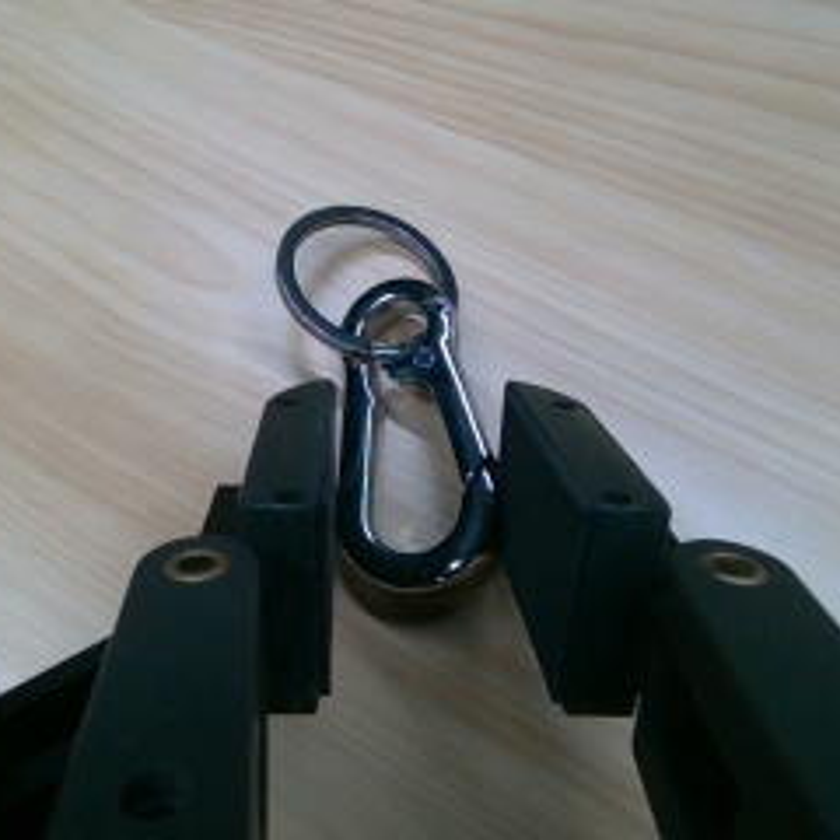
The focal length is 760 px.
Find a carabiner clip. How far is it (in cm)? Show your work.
Pixel: (421, 362)
Endpoints: (416, 281), (416, 593)
Apparent size = 593 - 281 = 312 px
Physical size: about 4.4 cm
Distance = focal length * physical size / apparent size = 760 * 4.4 / 312 = 10.7 cm
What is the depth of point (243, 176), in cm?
13.9
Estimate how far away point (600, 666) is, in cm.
7.6
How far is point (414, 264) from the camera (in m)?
0.13
